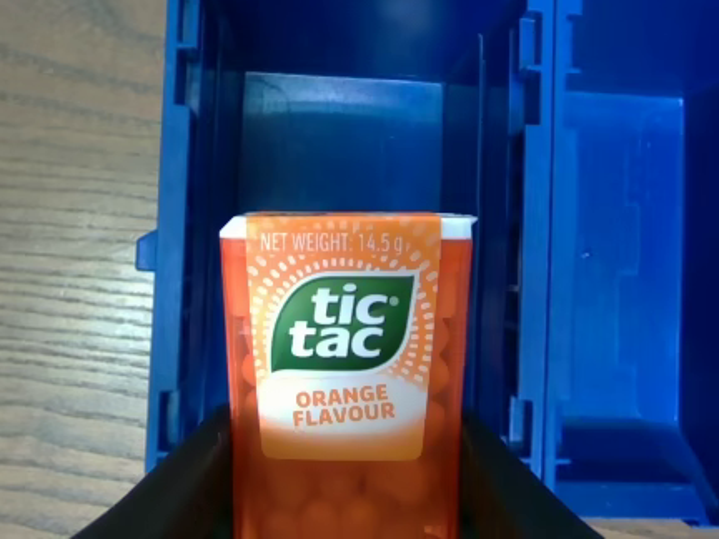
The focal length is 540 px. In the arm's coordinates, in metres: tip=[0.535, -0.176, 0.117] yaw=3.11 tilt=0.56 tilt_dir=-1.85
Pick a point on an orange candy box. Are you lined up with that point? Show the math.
Orange candy box: pixel (347, 375)
Where the gripper would land: (335, 440)
Offset right in the picture ≈ 0.000 m
Offset up in the picture ≈ 0.014 m
Picture right, in the arm's axes = (cos(yaw), sin(yaw)) = (cos(3.11), sin(3.11)) = (-1.000, 0.032)
Picture up, in the arm's axes = (-sin(yaw), cos(yaw)) = (-0.032, -1.000)
Move = offset right · picture right + offset up · picture up = 0.000 · (-1.000, 0.032) + 0.014 · (-0.032, -1.000) = (0.000, -0.014) m
Target = tip + move = (0.535, -0.176) + (0.000, -0.014) = (0.535, -0.190) m
Distance to move = √(0.000² + (-0.014)²) = 0.014 m
Lined up (within 0.02 m)? 0.014 < 0.02, so yes
